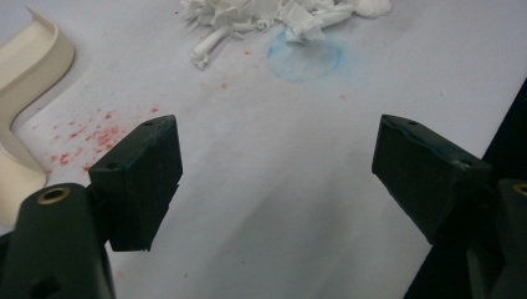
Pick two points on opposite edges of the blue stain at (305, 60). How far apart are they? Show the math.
Real size ≈ 4.6 cm
Opposite edges: (267, 53), (338, 66)
Apparent size = sqrt((338 - 267)^2 + (66 - 53)^2) = 72 px
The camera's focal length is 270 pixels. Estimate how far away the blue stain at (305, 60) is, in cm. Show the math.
Distance from the camera = focal length * real size / apparent size = 270 * 4.6 / 72 = 17.2 cm
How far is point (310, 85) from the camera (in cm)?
15.4
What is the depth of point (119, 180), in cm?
7.3
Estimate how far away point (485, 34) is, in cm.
14.8
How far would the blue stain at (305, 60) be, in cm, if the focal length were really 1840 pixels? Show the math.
Distance from the camera = focal length * real size / apparent size = 1840 * 4.6 / 72 = 117.6 cm
